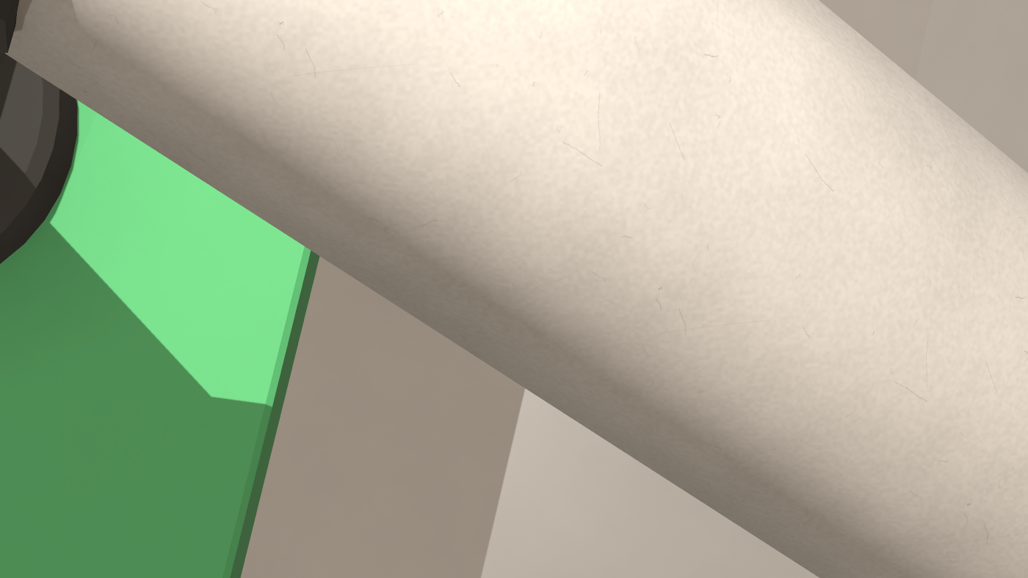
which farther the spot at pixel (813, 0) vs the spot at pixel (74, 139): spot at pixel (74, 139)
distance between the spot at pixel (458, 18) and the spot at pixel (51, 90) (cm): 43.8
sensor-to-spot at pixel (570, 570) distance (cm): 154.4
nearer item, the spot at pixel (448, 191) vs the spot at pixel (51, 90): spot at pixel (448, 191)
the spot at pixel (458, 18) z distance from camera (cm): 24.0
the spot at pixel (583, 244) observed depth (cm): 25.7
